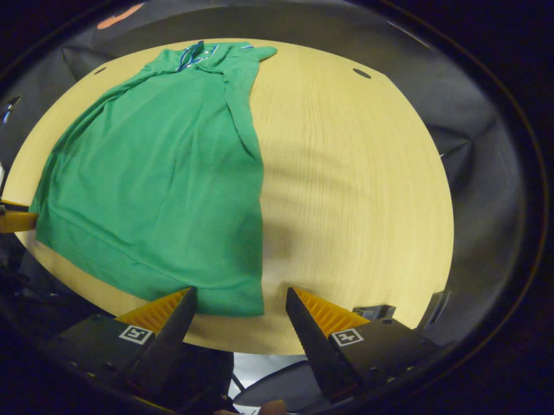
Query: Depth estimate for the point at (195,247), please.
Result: About 13.7 cm
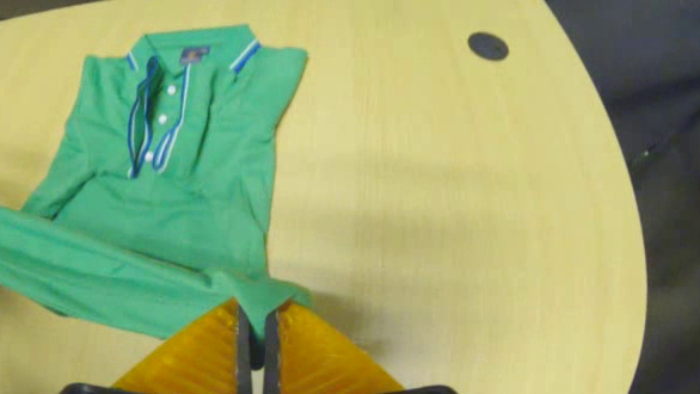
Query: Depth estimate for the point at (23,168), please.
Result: About 32.8 cm
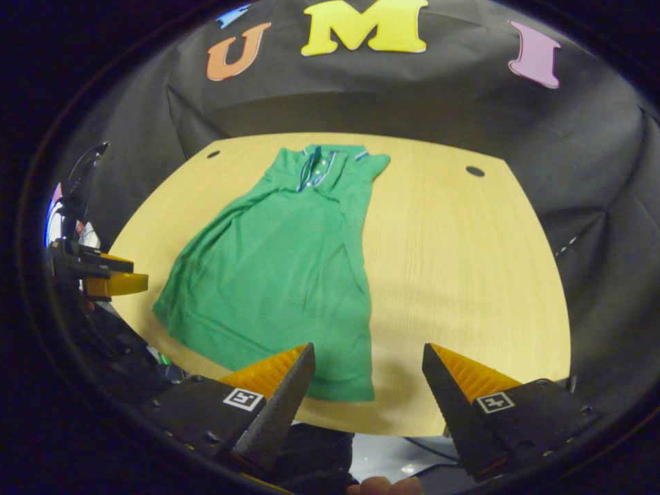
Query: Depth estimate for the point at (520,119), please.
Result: About 32.9 cm
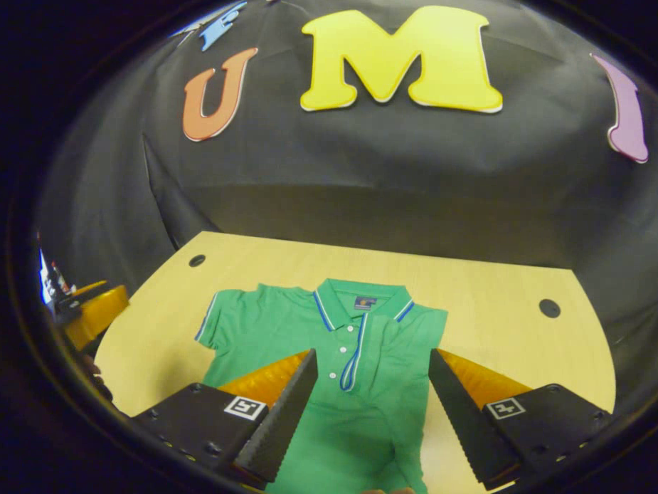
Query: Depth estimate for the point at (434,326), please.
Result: About 31.0 cm
